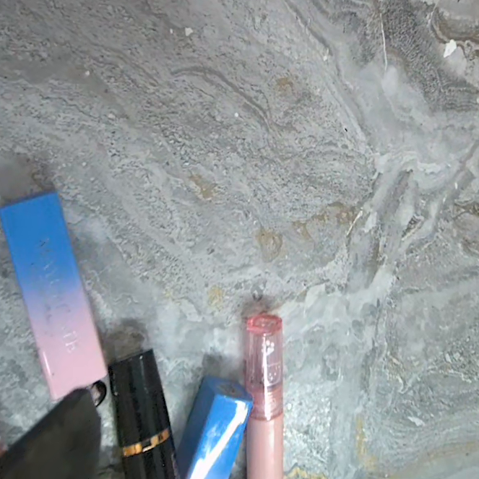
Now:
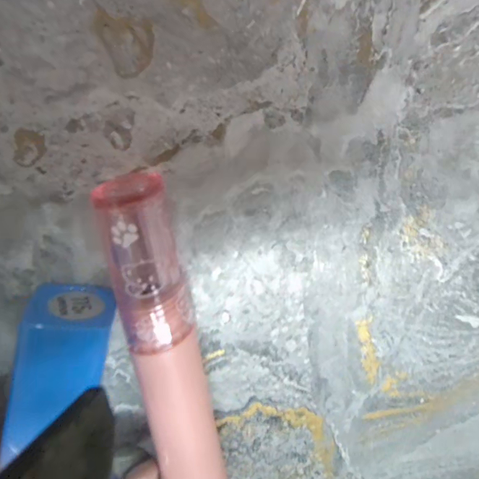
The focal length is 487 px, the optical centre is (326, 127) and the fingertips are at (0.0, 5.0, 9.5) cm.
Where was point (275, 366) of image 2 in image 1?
[310, 442]
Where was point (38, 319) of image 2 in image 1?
[216, 394]
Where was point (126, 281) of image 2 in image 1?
[265, 374]
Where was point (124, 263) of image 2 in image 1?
[264, 364]
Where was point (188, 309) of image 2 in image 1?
[282, 396]
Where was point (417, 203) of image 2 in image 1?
[392, 342]
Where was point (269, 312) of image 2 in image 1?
[311, 405]
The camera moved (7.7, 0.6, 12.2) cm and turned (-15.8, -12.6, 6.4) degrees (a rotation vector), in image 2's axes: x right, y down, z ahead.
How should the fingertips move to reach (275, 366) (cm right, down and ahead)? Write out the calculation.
In image 1: (310, 442)
Lens distortion: small
With the camera's turn undone = (310, 442) rotated by (15.8, 12.6, -6.4) degrees = (439, 276)
Disparity in x = 439 − 275 = 164 px
Pixels from centre = 439 − 326 = 113 px
Depth = (focal length × move right − pixels from centre × move ahead) / disparity = (487 × 7.7 − 113 × 12.2) / 164 = (3749.9 − 1378.6) / 164 = 2371.3 / 164 = 14.5 cm
Right of the camera ≈ -1.5 cm
Down from the camera ≈ 6.7 cm
Offset = (right, down, depth) − fingertips = (-1.5, 6.7, 14.5) − (0.0, 5.0, 9.5) = (-1.5, 1.7, 5.0) cm
Is that point where the fingertips would close? no
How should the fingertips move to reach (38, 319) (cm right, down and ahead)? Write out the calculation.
In image 1: (216, 394)
Lens distortion: small
With the camera's turn undone = (216, 394) rotated by (15.8, 12.6, -6.4) degrees = (350, 239)
Disparity in x = 350 − 38 = 312 px
Pixels from centre = 350 − 326 = 24 px
Depth = (focal length × move right − pixels from centre × move ahead) / disparity = (487 × 7.7 − 24 × 12.2) / 312 = (3749.9 − 292.8) / 312 = 3457.1 / 312 = 11.1 cm
Right of the camera ≈ -6.6 cm
Down from the camera ≈ 4.1 cm
Offset = (right, down, depth) − fingertips = (-6.6, 4.1, 11.1) − (0.0, 5.0, 9.5) = (-6.6, -0.9, 1.6) cm
Is that point where the fingertips would close? no
